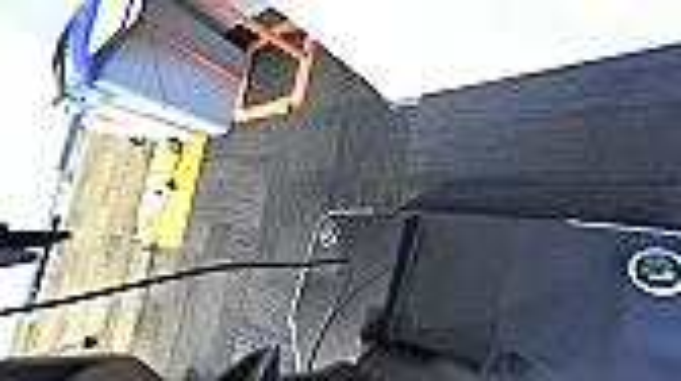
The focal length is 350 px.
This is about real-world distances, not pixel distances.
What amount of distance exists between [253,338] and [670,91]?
4.359 ft

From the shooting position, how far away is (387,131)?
1.121 m

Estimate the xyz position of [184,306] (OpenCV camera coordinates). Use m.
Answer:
(-0.686, 0.529, 1.661)

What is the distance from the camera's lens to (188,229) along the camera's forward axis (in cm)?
183.3

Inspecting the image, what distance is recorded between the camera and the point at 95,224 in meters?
2.560

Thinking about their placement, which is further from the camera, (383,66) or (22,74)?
(22,74)

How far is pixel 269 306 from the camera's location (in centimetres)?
126.4

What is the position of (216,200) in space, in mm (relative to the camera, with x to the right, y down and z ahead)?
(-548, 35, 1711)

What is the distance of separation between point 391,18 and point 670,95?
56.7 centimetres

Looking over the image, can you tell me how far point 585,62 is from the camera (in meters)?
0.791

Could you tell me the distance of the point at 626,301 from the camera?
1.464ft

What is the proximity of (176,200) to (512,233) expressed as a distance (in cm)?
173.1

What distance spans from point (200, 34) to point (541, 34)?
1.306m

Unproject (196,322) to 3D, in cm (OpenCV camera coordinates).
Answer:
(-58.9, 56.7, 155.7)

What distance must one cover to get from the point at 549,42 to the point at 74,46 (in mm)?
1517

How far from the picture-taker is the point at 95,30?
4.027 feet

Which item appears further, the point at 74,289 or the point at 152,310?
the point at 74,289

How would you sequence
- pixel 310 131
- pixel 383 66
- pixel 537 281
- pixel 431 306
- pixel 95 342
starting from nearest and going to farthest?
pixel 537 281, pixel 431 306, pixel 383 66, pixel 310 131, pixel 95 342

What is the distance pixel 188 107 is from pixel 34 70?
920mm

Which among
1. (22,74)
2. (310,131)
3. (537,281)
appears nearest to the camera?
(537,281)

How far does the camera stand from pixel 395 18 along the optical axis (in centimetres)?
76.8

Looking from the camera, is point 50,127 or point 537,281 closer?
point 537,281

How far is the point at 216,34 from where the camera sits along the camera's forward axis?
1.567 m
